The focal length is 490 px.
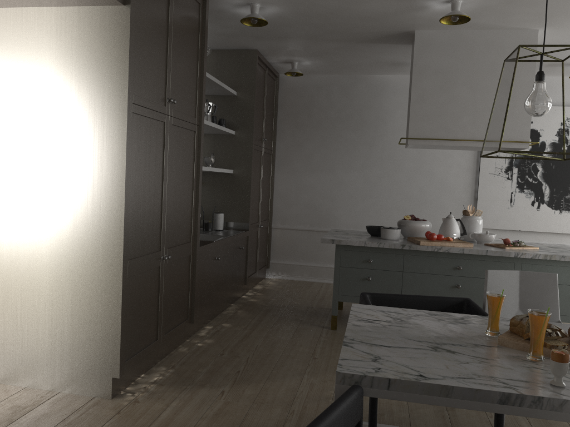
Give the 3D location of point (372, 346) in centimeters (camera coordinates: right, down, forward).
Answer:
(30, 46, 170)

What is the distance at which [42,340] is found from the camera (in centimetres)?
253

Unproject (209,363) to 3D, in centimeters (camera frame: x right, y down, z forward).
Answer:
(-46, 92, 302)

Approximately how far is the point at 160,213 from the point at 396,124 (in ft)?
11.2

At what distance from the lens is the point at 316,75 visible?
5.61 metres

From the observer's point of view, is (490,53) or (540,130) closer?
(490,53)

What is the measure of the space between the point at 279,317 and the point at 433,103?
84.0 inches

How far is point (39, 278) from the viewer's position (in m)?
2.52

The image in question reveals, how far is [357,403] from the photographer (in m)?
1.37

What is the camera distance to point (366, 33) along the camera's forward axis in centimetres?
401

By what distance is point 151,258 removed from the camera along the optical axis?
2.77 metres

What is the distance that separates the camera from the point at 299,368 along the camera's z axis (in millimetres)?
3009

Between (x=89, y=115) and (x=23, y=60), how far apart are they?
1.50ft

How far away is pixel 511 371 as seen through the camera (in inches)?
60.1

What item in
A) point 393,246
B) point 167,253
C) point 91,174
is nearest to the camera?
point 91,174

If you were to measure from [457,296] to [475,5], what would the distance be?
2.04 m

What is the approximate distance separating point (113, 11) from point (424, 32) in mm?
2472

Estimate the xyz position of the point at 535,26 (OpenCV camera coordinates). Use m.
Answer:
(1.85, -1.38, 3.65)

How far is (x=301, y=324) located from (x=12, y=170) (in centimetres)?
237

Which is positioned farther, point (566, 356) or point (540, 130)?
point (540, 130)

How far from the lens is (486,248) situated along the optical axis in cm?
362

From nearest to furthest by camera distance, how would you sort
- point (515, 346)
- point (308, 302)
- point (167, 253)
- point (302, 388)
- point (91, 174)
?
point (515, 346), point (91, 174), point (302, 388), point (167, 253), point (308, 302)

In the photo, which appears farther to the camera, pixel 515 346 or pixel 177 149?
pixel 177 149
